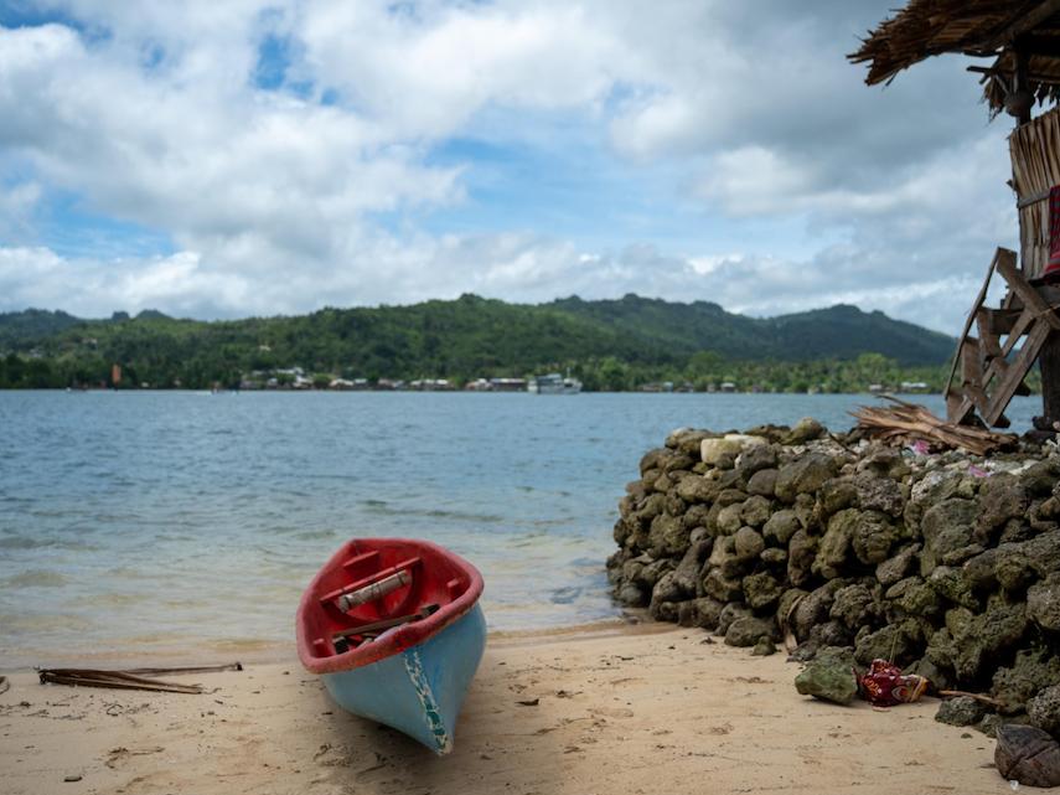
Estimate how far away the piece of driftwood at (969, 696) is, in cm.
592.6
